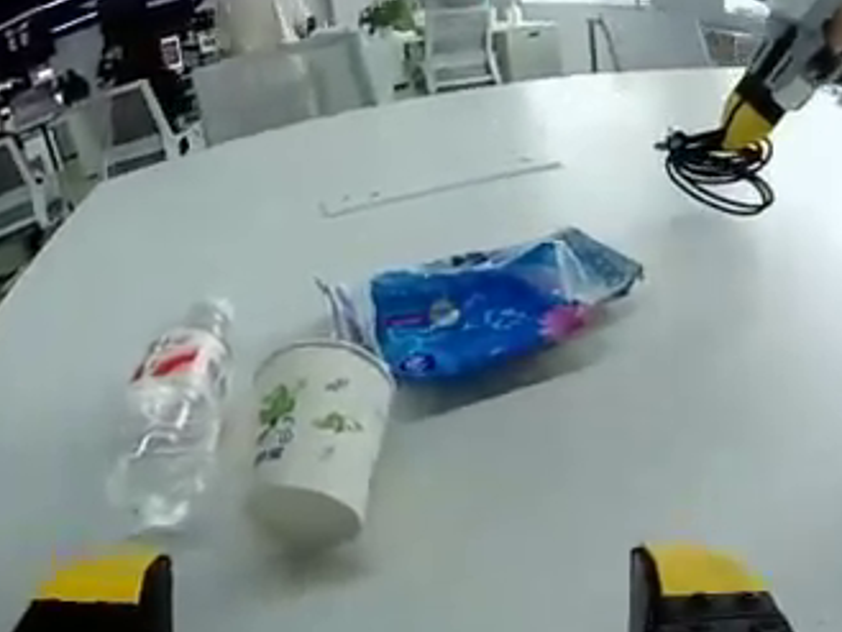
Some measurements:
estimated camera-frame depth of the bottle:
249 millimetres
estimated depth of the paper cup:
214 millimetres
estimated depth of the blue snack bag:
293 millimetres
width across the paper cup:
49 millimetres
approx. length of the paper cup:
85 millimetres
